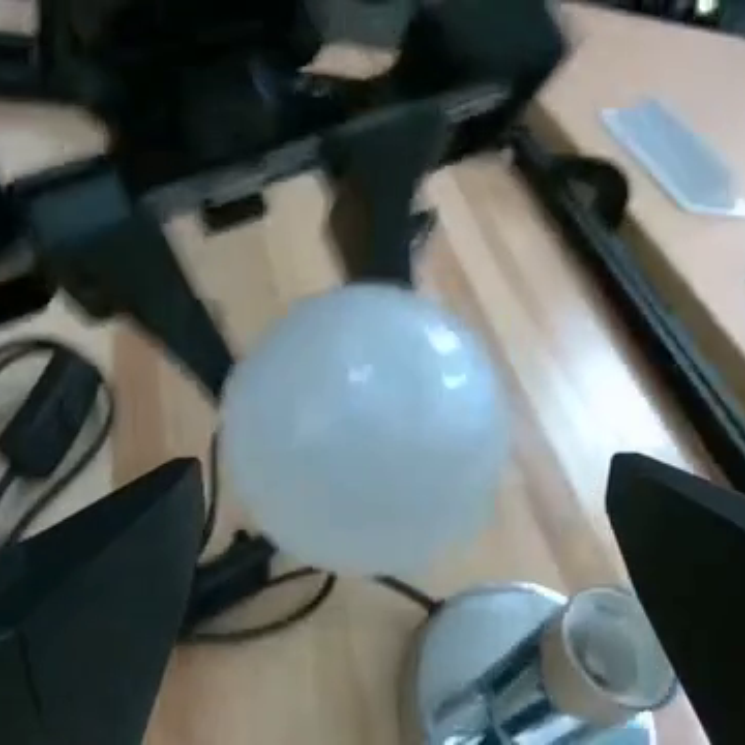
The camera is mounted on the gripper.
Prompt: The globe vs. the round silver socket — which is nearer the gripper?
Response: the globe

